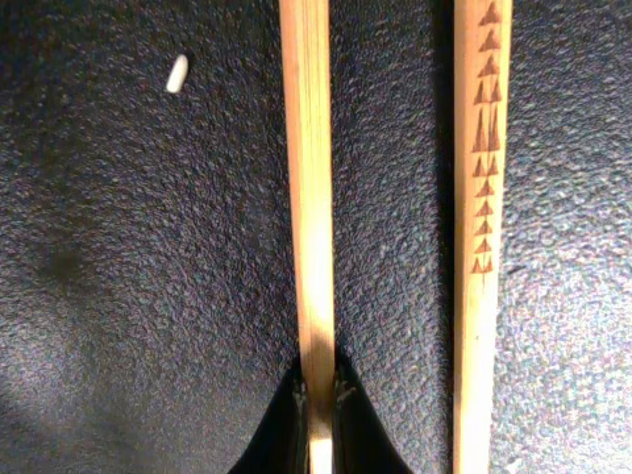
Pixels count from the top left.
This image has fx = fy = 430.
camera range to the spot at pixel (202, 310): 8.8 centimeters
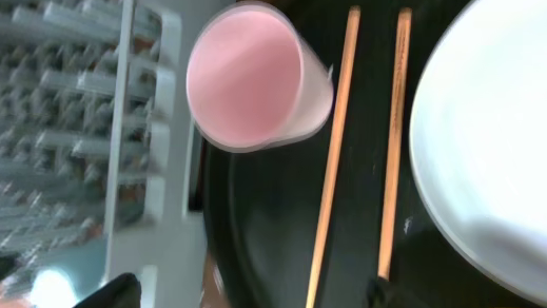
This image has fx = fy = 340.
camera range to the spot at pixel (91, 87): 36.8 centimeters
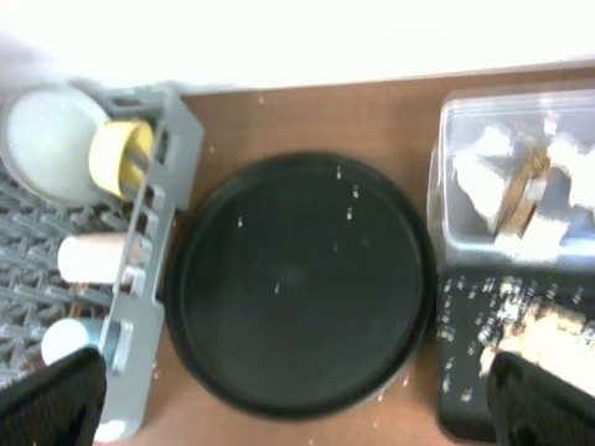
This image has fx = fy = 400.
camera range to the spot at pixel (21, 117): 54.7 centimeters
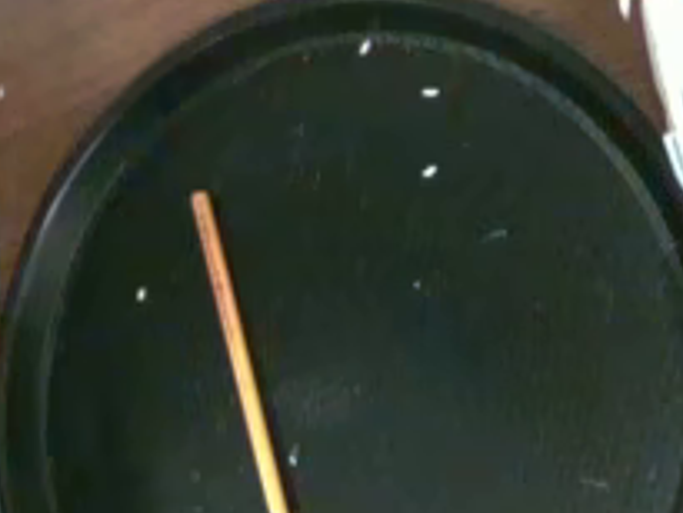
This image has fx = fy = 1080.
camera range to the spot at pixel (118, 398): 53.6 centimeters
